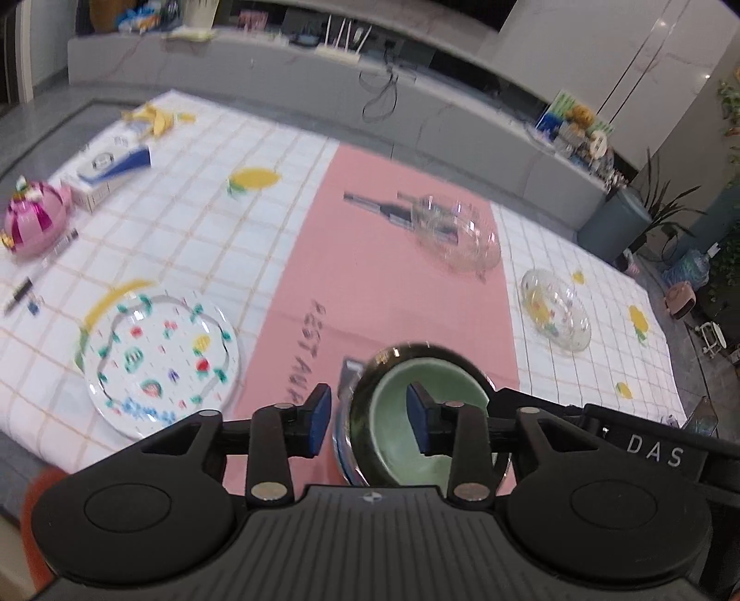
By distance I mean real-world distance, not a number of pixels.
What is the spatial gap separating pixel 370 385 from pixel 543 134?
1.78m

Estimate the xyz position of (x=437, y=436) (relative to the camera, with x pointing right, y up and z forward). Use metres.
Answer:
(0.020, -0.039, 0.100)

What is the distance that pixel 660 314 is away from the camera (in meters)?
1.58

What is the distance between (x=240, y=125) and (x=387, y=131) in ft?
3.43

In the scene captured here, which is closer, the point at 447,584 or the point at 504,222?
the point at 447,584

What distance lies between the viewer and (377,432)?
0.20 metres

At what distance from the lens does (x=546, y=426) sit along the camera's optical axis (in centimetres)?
8.7

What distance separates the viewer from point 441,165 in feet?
4.82

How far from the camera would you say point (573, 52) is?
1079 millimetres

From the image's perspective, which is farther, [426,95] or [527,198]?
[527,198]

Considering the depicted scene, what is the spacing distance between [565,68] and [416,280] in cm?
161.5

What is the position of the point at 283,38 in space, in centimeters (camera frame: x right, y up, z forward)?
(-39.9, 123.7, 118.0)

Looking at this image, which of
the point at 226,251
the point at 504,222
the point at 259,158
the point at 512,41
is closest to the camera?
the point at 226,251

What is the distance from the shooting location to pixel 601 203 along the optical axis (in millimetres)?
1451

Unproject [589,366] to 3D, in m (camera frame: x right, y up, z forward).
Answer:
(0.329, -0.087, 0.440)

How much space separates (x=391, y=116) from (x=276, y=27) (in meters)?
0.76

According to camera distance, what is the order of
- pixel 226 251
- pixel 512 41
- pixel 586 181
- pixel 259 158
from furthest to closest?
1. pixel 586 181
2. pixel 512 41
3. pixel 259 158
4. pixel 226 251

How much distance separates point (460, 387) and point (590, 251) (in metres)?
1.70

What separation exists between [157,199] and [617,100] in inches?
78.54

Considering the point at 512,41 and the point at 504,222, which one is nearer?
the point at 504,222

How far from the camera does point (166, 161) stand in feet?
1.30

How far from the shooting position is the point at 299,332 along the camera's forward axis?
32.3 cm

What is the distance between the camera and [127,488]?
5.0cm
